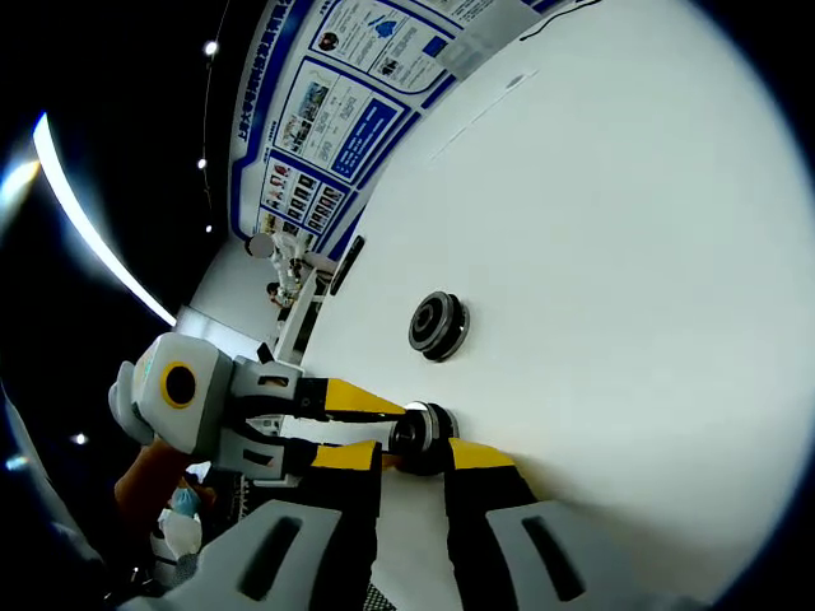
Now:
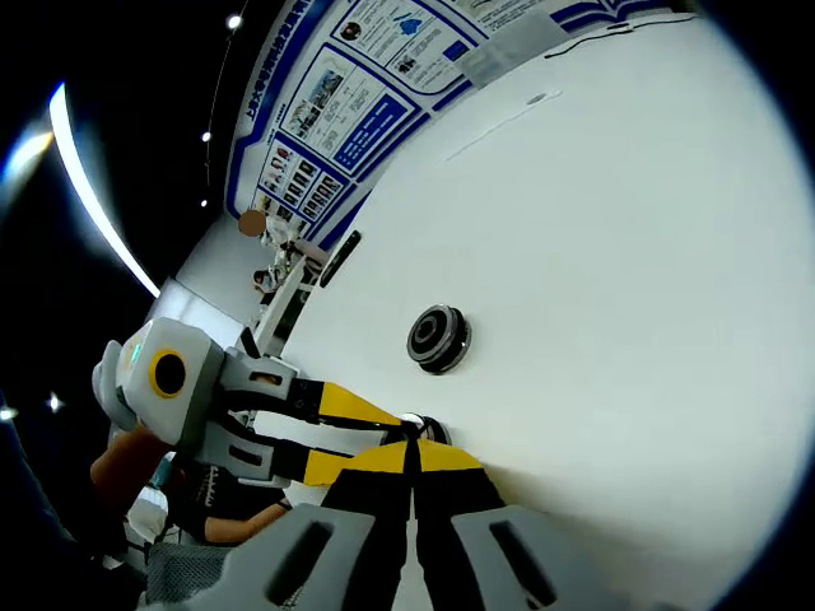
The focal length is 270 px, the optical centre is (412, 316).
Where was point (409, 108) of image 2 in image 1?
[398, 109]
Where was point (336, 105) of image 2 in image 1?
[326, 115]
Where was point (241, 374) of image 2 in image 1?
[250, 380]
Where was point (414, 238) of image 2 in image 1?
[412, 234]
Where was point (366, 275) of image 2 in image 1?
[371, 277]
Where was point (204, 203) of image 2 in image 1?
[209, 228]
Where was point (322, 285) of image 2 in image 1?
[333, 293]
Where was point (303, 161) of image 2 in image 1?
[302, 175]
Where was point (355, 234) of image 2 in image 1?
[359, 239]
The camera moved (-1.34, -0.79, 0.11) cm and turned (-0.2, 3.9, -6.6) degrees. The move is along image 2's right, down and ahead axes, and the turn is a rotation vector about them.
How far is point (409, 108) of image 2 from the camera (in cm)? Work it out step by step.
In image 1: (398, 109)
Lens distortion: too large to triangulate
Depth ≈ 167.1 cm
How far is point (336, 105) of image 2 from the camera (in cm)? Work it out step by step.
In image 1: (326, 115)
Lens distortion: too large to triangulate
Depth ≈ 171.0 cm
